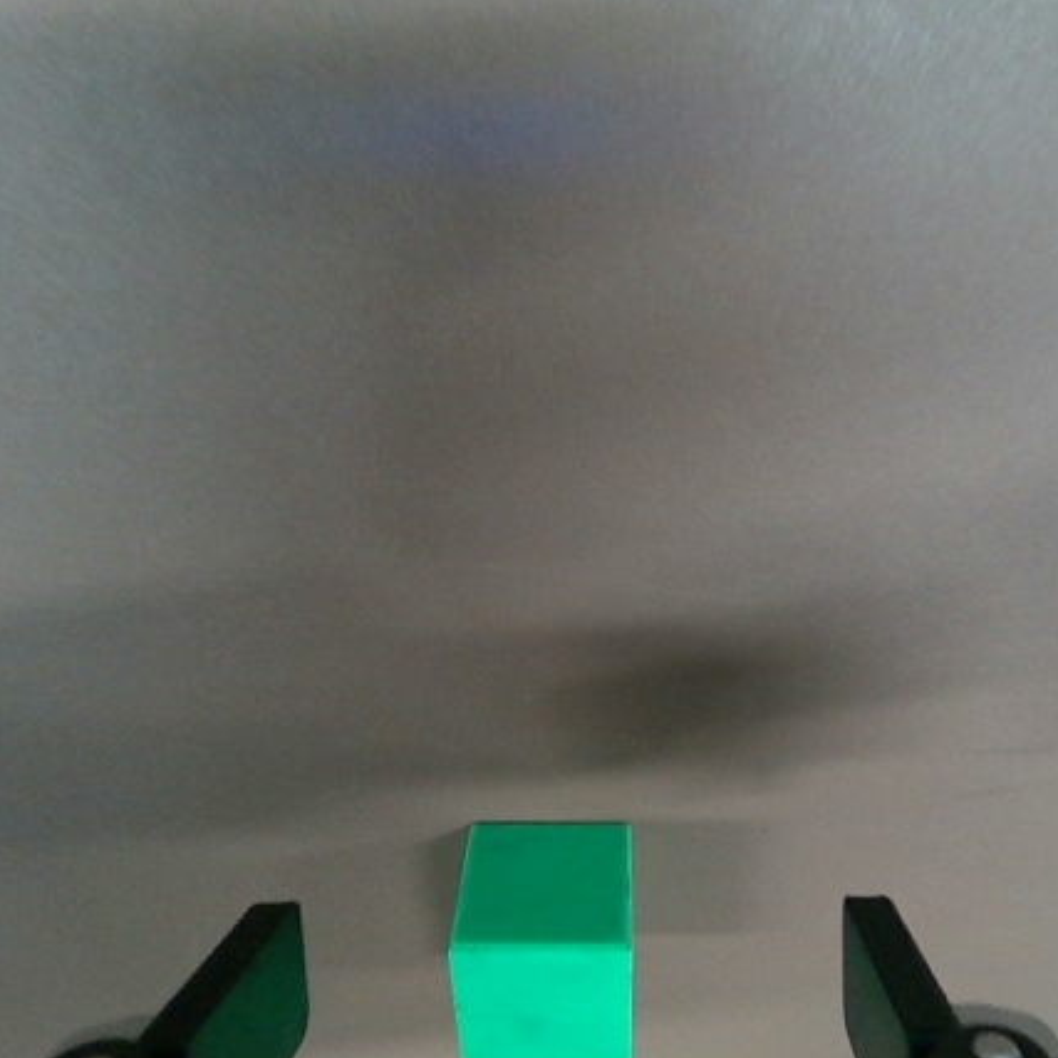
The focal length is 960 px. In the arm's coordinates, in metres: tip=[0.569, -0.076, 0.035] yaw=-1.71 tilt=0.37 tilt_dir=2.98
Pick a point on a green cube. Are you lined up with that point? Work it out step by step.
Green cube: at (546, 945)
Going straight down, the gripper lands at: (585, 761)
Gap right in the picture ≈ -0.006 m
Gap up in the picture ≈ -0.019 m
Picture right, in the arm's axes = (cos(yaw), sin(yaw)) = (cos(-1.71), sin(-1.71)) = (-0.139, -0.990)
Picture up, in the arm's axes = (-sin(yaw), cos(yaw)) = (0.990, -0.139)
Move = gap right × picture right + gap up × picture up = -0.006 × (-0.139, -0.990) + (-0.019) × (0.990, -0.139) = (-0.018, 0.009) m
Target = tip + move = (0.569, -0.076) + (-0.018, 0.009) = (0.551, -0.067) m
Length of the move = √((-0.018)² + 0.009²) = 0.02012 m
Lined up (within 0.02 m)? 0.02012 ≥ 0.02, so no
